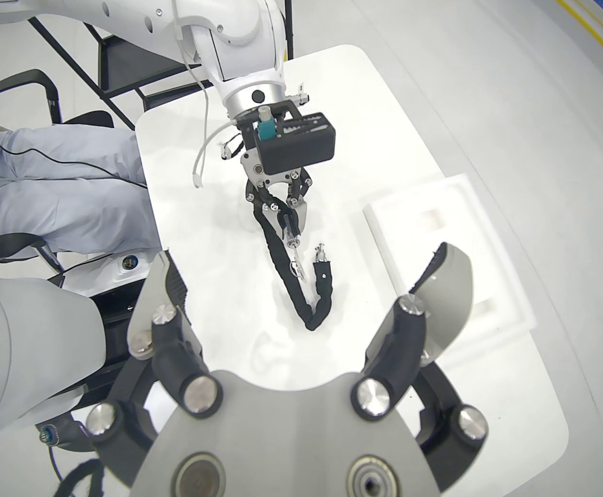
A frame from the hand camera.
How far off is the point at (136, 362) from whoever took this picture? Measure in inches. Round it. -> It's roughly 3 inches from the lens.
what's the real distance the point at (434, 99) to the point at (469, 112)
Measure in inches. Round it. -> ~8 inches
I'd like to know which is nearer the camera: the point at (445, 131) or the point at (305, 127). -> It's the point at (305, 127).
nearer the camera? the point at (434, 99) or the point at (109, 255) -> It's the point at (109, 255).
